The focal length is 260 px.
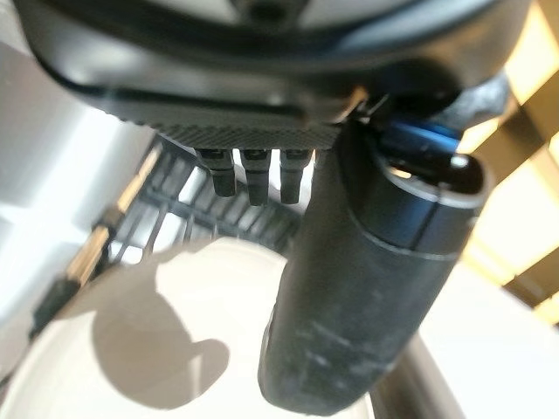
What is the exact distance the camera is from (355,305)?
60mm

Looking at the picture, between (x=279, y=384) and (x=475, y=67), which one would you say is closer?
(x=475, y=67)

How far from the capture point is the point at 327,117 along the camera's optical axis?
60 mm

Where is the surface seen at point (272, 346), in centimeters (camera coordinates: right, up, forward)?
(-0.6, -4.2, 8.8)

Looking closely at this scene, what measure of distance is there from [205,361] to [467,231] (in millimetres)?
197

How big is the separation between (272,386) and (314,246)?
0.064 m

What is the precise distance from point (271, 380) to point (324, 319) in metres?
0.047

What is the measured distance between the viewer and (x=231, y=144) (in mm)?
91

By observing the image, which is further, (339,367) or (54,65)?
(339,367)

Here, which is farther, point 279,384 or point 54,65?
point 279,384

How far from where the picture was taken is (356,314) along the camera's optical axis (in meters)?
0.061

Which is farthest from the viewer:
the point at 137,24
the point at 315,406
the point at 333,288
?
the point at 315,406

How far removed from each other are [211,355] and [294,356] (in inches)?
5.66

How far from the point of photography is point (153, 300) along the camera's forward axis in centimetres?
18.5

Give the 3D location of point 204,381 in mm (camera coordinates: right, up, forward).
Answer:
(-59, -111, 185)

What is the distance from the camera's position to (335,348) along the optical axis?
0.069m

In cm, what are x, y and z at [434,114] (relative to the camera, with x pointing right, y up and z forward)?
(2.8, 2.1, 5.2)

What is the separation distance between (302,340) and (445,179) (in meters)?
0.054

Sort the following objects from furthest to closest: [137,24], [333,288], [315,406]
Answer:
[315,406] > [333,288] > [137,24]

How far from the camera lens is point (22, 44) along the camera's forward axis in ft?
0.766

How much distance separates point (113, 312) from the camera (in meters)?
0.166

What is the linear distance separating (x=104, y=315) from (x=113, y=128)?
210 millimetres

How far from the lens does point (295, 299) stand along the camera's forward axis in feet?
0.238
